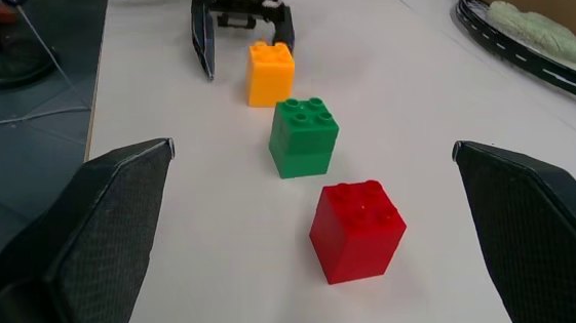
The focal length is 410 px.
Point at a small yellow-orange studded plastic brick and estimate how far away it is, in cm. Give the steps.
Location: (270, 64)
Opposite edges: (270, 45), (270, 106)
Size in the image = 106 - 45 = 61 px
Physical size ≈ 4.3 cm
Depth = focal length × physical size / size in the image = 410 × 4.3 / 61 = 28.9 cm
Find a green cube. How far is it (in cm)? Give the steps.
Location: (305, 128)
Opposite edges: (300, 100), (306, 174)
Size in the image = √((306 - 300)² + (174 - 100)²) = 74 px
Physical size ≈ 4.4 cm
Depth = focal length × physical size / size in the image = 410 × 4.4 / 74 = 24.4 cm
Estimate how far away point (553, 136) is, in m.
0.320
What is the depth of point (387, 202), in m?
0.184
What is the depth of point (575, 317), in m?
0.060
